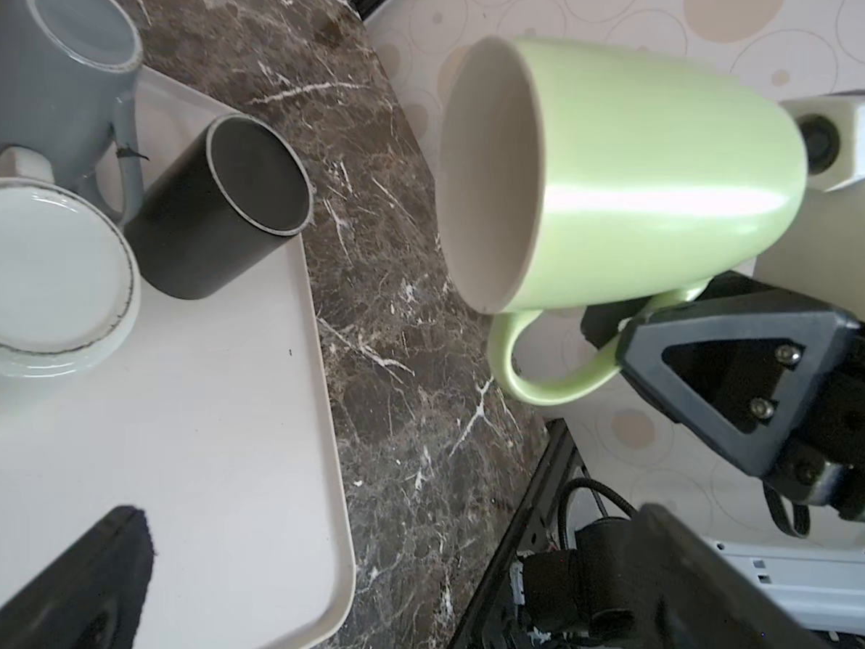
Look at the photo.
If a sonar at the camera pinged, whose echo would come back last, the upside-down white mug near [18, 263] or the upright black mug near [223, 218]?
Answer:
the upright black mug
With the picture turned half a revolution, where would the gripper lie relative to the upside-down grey mug near [27, 82], right or left?
Answer:
left
After the wrist spins the camera 180 degrees about its viewing axis, where does the upside-down white mug near [18, 263] appear, left or right?
Answer:
right
Which of the upside-down white mug near [18, 263] or the upright black mug near [223, 218] could be slid right, as the camera sees it, without getting any closer to the other?
Answer:
the upright black mug
Suppose someone exchanges the positions of the upright black mug near [223, 218] and the upside-down grey mug near [27, 82]; where would the upright black mug near [223, 218] sit relative to the upside-down grey mug near [27, 82] in the photo, left or right?
Answer:
left
